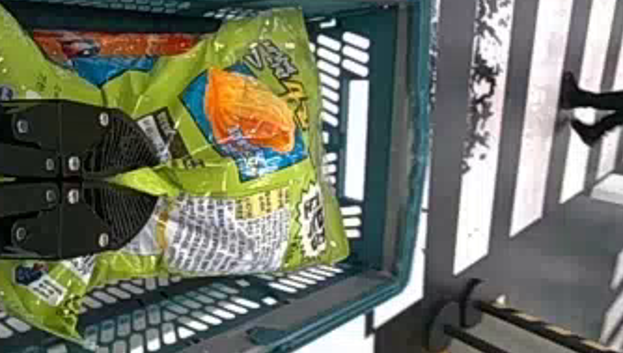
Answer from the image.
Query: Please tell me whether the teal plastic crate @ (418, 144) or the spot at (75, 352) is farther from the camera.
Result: the teal plastic crate @ (418, 144)
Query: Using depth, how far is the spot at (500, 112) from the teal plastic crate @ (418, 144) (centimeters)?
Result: 243.5 centimeters
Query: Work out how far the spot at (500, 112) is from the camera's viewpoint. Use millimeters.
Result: 2437 millimeters
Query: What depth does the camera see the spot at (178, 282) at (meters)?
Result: 0.271 meters
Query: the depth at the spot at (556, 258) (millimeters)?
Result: 3775 millimeters
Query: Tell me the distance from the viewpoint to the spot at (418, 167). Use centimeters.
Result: 26.1 centimeters
